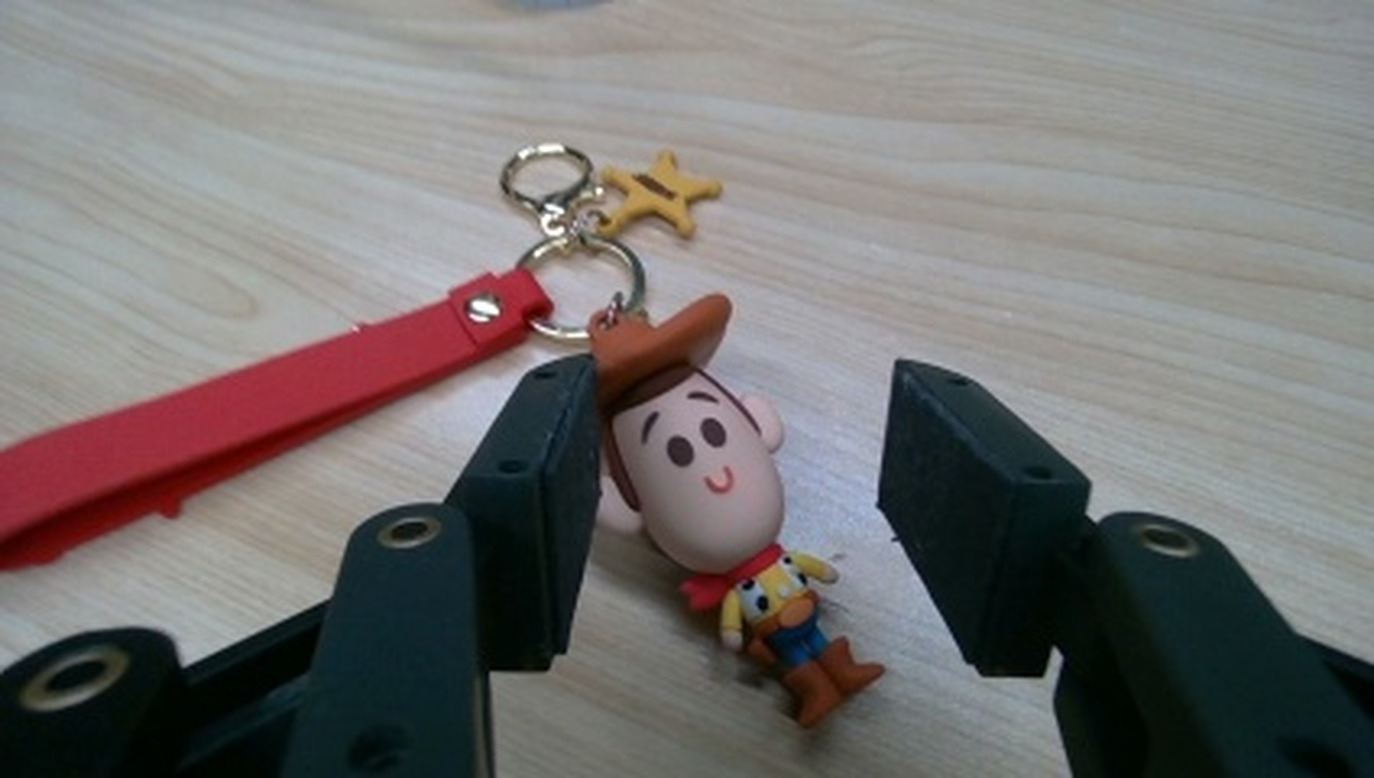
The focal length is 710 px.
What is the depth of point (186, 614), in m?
0.120
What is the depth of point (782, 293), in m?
0.160
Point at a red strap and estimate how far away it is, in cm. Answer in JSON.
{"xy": [118, 465], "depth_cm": 12.2}
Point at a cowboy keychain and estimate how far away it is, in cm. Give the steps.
Location: (688, 436)
Edges: (625, 315), (769, 662)
Apparent size = √((769 − 625)² + (662 − 315)²) = 376 px
Physical size ≈ 6.1 cm
Depth = focal length × physical size ÷ apparent size = 710 × 6.1 ÷ 376 = 11.5 cm
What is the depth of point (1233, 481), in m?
0.137
